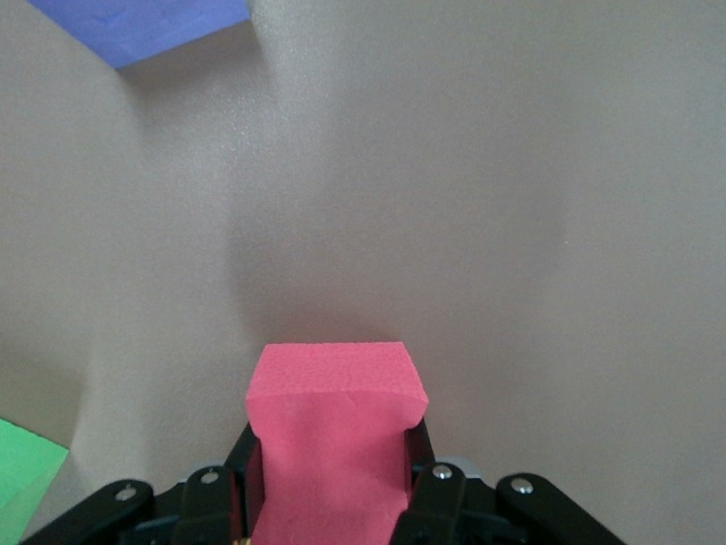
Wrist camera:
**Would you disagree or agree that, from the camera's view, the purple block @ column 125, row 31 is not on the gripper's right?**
agree

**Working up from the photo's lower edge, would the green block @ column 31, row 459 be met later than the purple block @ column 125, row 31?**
no

